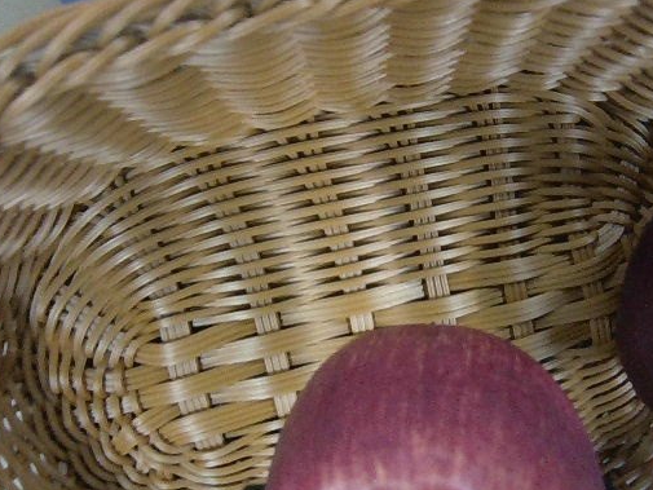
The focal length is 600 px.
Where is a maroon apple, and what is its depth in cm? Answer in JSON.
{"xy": [435, 471], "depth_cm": 12.0}
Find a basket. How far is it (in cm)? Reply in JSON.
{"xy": [228, 176], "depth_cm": 20.8}
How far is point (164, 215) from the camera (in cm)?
20.8
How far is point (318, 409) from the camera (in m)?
0.14
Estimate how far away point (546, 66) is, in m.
0.21
